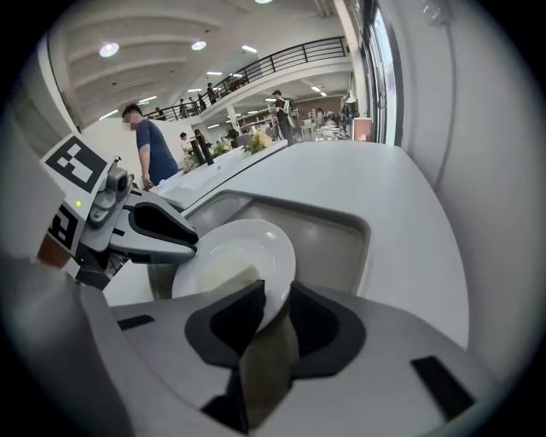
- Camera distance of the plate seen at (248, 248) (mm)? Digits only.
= 153
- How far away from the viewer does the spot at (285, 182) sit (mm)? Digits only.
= 326
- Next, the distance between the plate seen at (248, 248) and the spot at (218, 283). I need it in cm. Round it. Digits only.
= 5
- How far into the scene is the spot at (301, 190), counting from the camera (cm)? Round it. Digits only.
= 27
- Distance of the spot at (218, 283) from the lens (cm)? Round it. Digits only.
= 13
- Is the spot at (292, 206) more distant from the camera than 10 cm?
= yes
